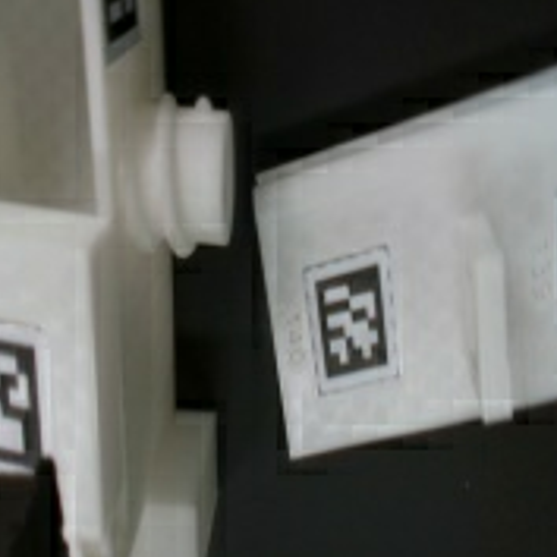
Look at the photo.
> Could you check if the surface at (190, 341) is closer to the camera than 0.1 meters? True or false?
False.
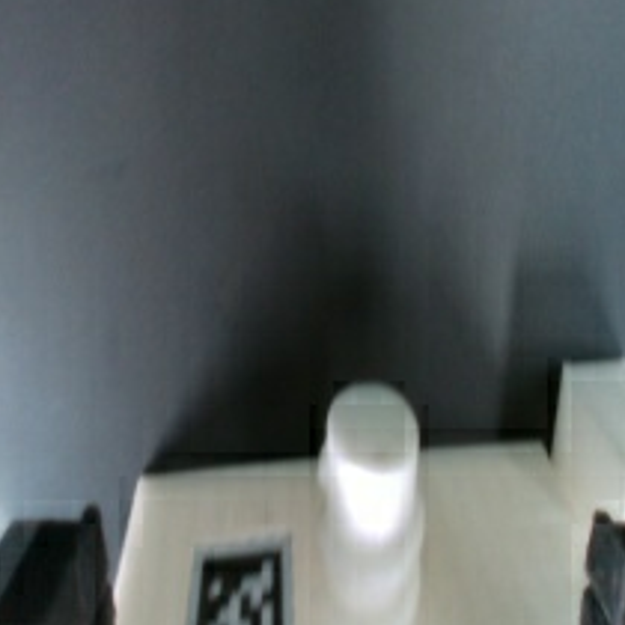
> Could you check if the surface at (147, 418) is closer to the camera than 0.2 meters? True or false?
True.
